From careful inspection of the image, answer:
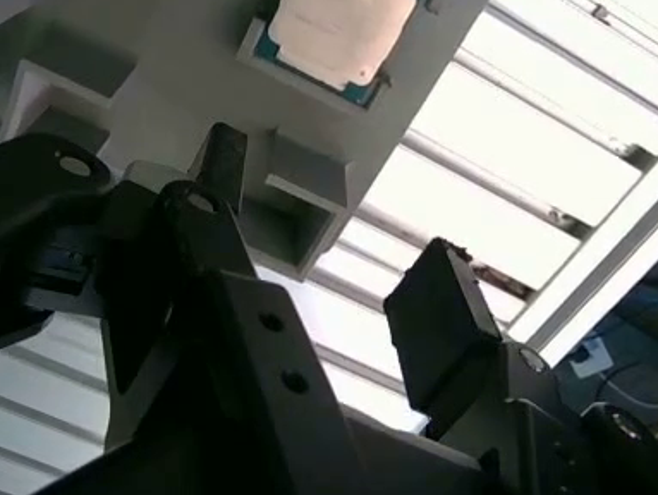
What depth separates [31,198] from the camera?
9.1 centimetres

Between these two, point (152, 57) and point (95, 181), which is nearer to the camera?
point (95, 181)

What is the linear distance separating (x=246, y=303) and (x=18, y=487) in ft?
1.265

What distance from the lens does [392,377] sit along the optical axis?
35.8cm

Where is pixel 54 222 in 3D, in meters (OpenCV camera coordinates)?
(-0.039, -0.004, 0.095)

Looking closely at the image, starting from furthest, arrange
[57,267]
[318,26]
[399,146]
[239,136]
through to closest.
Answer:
1. [399,146]
2. [318,26]
3. [239,136]
4. [57,267]

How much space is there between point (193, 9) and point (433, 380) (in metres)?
0.182

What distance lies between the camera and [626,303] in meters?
1.318

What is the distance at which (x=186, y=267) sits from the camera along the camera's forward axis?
0.311 feet

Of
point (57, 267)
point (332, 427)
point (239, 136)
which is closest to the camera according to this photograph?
point (332, 427)

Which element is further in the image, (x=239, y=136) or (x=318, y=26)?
(x=318, y=26)

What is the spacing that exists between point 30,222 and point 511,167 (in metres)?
0.241

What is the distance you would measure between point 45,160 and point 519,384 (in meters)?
0.083

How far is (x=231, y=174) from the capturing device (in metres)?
0.127

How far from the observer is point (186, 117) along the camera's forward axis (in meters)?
0.275

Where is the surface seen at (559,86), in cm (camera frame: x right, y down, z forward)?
(9.3, -6.5, 28.0)

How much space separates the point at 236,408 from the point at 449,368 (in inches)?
2.49

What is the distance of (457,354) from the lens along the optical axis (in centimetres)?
12.8

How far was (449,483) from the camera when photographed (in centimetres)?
8.7

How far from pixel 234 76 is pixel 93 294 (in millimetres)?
179

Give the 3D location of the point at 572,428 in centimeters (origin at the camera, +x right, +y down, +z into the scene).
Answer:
(3.9, 2.9, 11.0)

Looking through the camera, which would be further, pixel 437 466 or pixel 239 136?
pixel 239 136

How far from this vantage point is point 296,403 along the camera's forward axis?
0.075 m
